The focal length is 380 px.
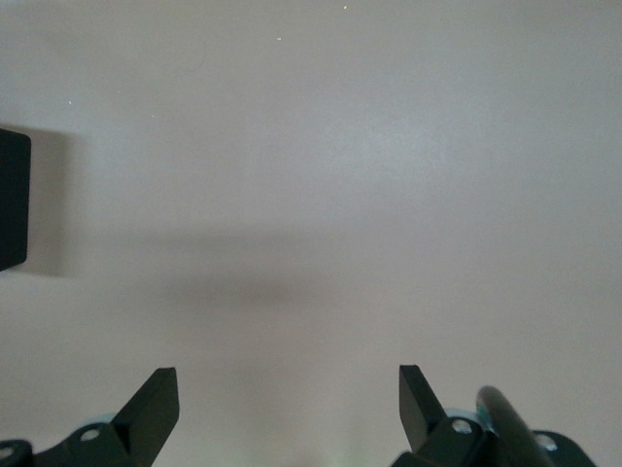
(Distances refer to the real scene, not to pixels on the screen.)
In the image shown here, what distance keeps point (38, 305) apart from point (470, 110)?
2.690 feet

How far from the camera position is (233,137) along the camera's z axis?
61.9 centimetres

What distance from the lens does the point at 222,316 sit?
2.171 ft

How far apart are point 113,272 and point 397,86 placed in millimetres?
577

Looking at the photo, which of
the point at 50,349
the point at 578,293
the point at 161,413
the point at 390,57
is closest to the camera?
the point at 161,413

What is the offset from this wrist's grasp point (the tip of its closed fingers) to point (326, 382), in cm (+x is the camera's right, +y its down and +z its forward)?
(3.3, 20.5, 50.8)

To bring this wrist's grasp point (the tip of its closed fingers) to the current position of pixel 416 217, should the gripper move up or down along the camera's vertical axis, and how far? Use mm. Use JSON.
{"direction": "up", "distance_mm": 89}

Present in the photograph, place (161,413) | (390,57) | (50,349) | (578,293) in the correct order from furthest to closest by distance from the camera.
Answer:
(50,349), (578,293), (390,57), (161,413)

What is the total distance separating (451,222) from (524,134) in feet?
0.591

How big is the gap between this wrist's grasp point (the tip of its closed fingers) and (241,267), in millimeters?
498

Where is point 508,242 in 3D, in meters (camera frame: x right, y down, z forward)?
(0.327, 0.013, 0.626)

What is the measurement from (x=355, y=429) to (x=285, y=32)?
69.3 centimetres

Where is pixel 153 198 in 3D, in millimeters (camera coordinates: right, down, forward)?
(-273, -61, 638)

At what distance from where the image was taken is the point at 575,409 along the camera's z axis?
66.1cm

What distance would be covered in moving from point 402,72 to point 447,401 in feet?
1.866

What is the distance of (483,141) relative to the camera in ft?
1.988

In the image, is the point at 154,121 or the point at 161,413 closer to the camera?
the point at 161,413

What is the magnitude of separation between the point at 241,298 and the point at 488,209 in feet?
1.454

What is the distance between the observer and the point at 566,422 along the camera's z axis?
0.665 meters

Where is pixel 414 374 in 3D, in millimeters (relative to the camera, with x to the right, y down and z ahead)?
(37, 51, 137)

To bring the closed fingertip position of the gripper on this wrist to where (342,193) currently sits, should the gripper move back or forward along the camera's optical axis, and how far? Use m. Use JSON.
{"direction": "forward", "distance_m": 0.461}

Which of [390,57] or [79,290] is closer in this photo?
[390,57]

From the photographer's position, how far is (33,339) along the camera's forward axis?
0.680 m

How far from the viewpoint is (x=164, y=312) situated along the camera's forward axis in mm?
665

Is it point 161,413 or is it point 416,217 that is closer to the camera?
point 161,413

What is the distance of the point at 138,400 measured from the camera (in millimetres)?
128

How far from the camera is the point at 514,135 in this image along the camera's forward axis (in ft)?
1.977
